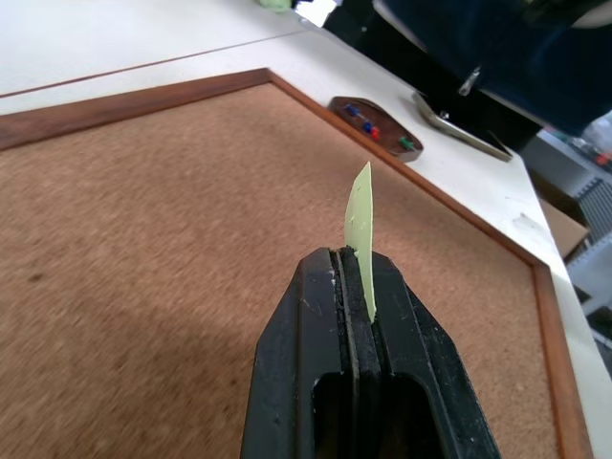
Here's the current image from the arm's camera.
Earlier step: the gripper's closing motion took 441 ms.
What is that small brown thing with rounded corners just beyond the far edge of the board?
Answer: It looks like a small wooden tray with a few red, blue and green pieces in it.
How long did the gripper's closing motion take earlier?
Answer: 441 ms
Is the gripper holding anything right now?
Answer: Yes, it is pinching a thin, pale green piece that looks like paper.
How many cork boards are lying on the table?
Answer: Just one
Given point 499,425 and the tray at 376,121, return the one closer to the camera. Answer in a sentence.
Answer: The closer one is point 499,425.
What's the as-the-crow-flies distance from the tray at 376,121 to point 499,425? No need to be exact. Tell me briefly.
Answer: Roughly 12 inches.
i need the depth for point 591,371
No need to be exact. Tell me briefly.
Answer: Maybe 9 inches.
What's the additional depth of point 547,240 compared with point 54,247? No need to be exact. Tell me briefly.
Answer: Just about 11 inches.
